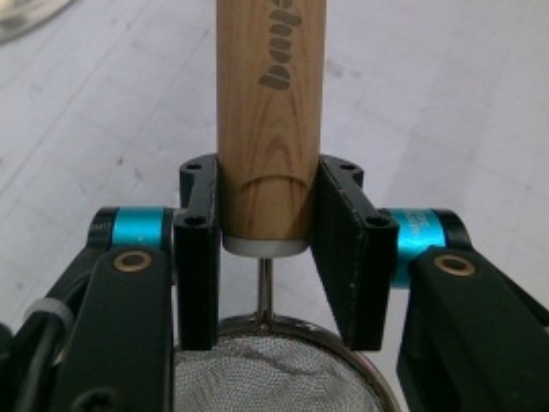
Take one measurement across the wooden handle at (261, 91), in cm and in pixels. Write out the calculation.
Real span ≈ 1.9 cm
Edge pixels: (219, 91), (321, 91)
Span in pixels = 321 − 219 = 102 px
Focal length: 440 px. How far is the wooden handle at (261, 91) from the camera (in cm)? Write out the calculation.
Depth = focal length × real span / span in pixels = 440 × 1.9 / 102 = 8.2 cm
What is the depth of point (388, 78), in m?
0.188
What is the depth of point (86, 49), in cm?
18.8
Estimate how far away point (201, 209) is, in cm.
7.3
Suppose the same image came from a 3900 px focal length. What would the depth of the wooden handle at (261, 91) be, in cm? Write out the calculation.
Depth = focal length × real span / span in pixels = 3900 × 1.9 / 102 = 72.6 cm
